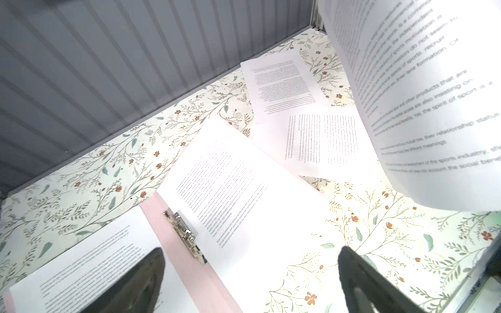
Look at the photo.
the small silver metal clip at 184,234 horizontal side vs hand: Left.
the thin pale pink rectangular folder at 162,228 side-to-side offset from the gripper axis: 18.1 centimetres to the left.
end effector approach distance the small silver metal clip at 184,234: 19.1 centimetres.
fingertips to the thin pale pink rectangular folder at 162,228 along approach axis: 20.8 centimetres.
